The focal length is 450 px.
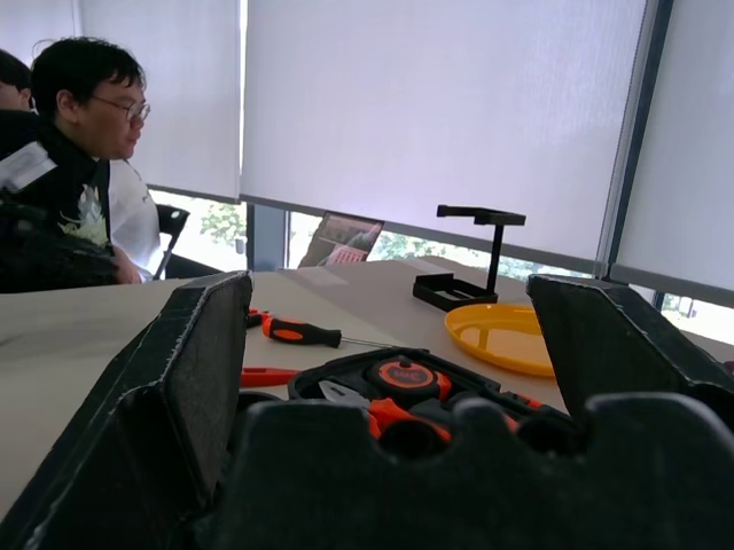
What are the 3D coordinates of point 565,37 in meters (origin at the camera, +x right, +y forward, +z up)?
(0.408, 0.921, 0.470)

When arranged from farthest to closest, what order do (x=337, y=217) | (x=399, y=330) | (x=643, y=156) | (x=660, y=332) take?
(x=337, y=217), (x=643, y=156), (x=399, y=330), (x=660, y=332)

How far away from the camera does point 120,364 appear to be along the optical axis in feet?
0.201

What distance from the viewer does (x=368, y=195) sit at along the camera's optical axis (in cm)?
135.6

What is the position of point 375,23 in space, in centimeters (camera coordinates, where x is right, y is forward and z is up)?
(3.0, 126.6, 68.4)

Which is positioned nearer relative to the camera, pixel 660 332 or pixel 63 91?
pixel 660 332

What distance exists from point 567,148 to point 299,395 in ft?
2.770

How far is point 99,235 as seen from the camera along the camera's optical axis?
102.7cm

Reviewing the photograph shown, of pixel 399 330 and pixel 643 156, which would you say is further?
pixel 643 156

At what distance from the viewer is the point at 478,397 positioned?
34.8 cm

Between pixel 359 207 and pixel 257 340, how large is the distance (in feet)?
3.045

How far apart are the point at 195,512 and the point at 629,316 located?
0.234ft

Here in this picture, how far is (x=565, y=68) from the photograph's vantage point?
0.930 meters

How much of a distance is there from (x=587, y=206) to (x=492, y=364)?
0.614m

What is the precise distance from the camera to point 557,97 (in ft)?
3.113

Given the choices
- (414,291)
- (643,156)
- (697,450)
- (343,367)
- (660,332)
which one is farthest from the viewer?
(643,156)

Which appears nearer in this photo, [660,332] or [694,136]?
[660,332]

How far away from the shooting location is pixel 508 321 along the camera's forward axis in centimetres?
57.7

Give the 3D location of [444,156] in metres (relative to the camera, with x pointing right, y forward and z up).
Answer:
(0.203, 1.162, 0.286)

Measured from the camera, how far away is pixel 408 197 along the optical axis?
124.9 cm

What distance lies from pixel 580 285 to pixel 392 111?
49.78 inches

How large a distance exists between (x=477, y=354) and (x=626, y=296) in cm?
41.4

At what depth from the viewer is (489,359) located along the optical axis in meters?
0.461
